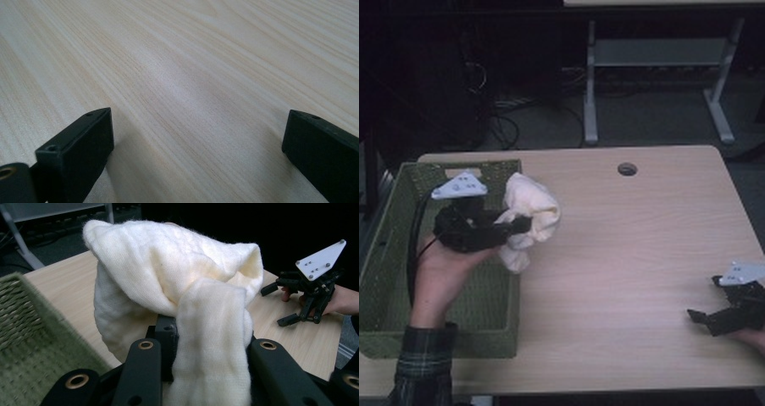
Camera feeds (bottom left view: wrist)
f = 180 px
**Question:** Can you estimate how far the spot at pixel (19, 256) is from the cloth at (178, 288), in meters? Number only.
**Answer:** 1.82

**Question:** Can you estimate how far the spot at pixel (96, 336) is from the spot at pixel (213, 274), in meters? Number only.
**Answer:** 0.29

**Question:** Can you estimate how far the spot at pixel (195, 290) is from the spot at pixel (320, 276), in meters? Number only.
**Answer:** 0.36

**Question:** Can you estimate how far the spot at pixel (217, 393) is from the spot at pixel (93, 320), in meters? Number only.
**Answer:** 0.33

